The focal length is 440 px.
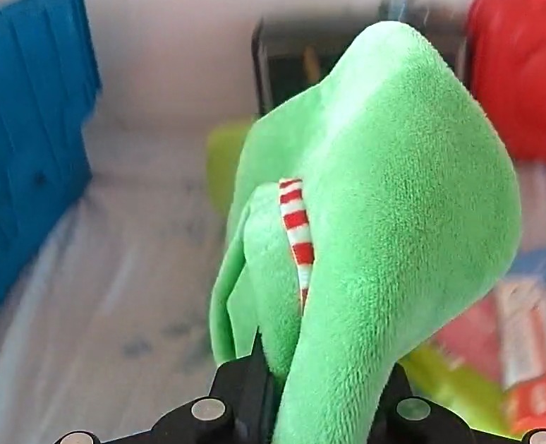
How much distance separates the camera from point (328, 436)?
66 millimetres

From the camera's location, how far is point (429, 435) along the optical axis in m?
0.067

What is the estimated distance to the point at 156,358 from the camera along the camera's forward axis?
378 mm

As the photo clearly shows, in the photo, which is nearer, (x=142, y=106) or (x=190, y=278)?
(x=190, y=278)

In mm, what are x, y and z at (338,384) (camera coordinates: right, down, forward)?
(11, 27, 69)

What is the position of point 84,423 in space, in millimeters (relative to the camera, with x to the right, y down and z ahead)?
(-169, 176, 329)

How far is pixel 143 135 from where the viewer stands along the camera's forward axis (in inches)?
27.90

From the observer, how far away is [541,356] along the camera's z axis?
0.265 meters

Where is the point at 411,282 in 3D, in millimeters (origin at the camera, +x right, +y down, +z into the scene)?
(24, 11, 74)

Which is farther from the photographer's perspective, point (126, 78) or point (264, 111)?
point (126, 78)

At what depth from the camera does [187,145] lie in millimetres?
661

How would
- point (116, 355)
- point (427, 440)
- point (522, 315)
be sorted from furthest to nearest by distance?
point (116, 355)
point (522, 315)
point (427, 440)

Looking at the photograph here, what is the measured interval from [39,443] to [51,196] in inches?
11.80

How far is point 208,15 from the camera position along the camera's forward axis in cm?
60.8

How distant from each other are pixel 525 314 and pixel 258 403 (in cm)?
29.8

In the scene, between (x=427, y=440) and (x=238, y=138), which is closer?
(x=427, y=440)

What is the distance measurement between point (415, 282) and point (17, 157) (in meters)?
0.451

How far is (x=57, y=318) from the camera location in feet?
1.386

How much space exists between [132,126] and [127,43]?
15.1 centimetres

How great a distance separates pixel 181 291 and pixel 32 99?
10.54 inches

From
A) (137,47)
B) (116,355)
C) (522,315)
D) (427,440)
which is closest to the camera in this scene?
(427,440)

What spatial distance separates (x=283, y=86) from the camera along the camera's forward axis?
527mm

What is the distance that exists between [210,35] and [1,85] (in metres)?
0.352
